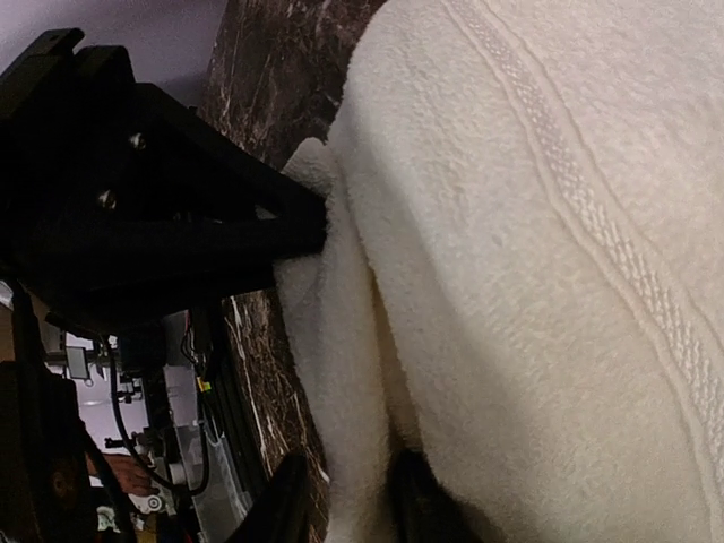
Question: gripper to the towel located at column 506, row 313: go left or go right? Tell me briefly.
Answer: My answer: right.

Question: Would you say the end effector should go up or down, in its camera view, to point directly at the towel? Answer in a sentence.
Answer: The answer is up.

